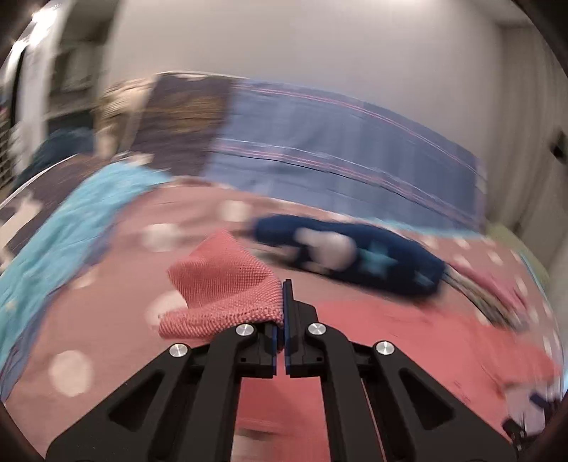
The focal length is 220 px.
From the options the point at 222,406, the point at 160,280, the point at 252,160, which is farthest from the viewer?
the point at 252,160

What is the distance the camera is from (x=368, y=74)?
826mm

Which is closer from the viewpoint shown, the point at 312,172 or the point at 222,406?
the point at 222,406

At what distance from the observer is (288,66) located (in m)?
0.836

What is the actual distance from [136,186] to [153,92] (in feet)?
2.333

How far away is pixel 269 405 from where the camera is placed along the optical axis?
6.17 inches

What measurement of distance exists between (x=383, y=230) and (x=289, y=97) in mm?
775

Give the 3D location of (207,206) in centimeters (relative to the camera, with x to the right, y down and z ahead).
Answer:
(-17.2, -5.8, 48.7)

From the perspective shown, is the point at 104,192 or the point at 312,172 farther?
the point at 312,172

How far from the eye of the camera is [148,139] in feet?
2.567

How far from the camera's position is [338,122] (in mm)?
833

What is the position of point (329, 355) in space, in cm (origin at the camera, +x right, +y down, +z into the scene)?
(1.6, 4.2, 6.4)

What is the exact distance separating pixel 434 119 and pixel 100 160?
168.0 cm

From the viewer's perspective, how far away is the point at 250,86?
33.01 inches

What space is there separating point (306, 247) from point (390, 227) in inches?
19.98

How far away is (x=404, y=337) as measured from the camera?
25.0 cm

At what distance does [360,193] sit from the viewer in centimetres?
81.5
